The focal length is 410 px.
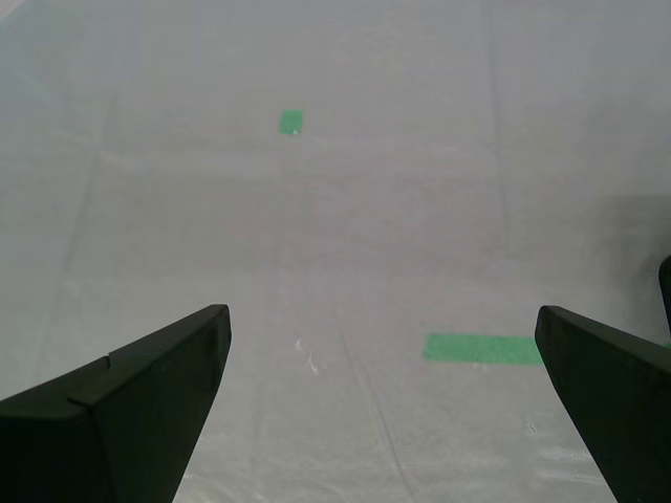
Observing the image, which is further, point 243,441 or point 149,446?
point 243,441

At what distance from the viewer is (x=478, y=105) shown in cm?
34.7

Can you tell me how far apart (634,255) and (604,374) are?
0.272m

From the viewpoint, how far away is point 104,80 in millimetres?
380

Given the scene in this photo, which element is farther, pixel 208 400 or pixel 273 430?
pixel 273 430

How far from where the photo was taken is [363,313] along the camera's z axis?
29.6 cm

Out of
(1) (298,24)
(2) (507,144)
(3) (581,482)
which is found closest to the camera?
(3) (581,482)

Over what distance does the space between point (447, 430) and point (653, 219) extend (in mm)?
222

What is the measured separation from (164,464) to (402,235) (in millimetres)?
255

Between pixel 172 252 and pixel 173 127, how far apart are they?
11.7 centimetres

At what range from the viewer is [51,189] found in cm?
34.5

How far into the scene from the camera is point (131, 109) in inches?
14.44

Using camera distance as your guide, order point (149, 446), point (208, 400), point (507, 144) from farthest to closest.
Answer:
point (507, 144), point (208, 400), point (149, 446)

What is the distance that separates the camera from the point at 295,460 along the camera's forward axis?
0.267m

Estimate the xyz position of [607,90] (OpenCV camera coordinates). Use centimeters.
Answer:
(22.3, -14.0, 34.5)

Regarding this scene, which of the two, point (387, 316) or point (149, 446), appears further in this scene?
point (387, 316)

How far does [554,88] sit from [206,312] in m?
0.364

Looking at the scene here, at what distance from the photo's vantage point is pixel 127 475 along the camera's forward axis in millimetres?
65

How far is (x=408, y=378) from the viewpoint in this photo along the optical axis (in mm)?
279

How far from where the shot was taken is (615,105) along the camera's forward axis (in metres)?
0.340

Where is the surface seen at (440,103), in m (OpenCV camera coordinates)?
(0.083, -0.130, 0.350)

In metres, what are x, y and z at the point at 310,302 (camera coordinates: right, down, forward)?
(-0.024, 0.034, 0.300)

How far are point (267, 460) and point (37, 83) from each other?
39.8cm
